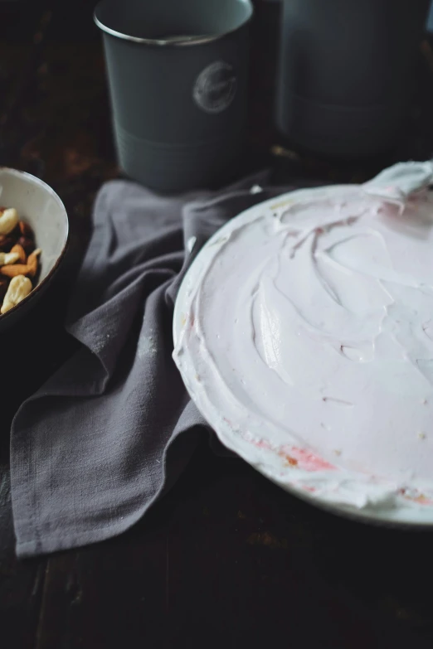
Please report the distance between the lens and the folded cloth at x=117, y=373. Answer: 69.1 cm.
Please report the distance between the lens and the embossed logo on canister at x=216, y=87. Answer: 78.3 cm.
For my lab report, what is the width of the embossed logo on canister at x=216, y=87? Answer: 3.3 cm.
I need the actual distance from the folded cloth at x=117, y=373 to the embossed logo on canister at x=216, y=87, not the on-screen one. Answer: 26.0 cm.
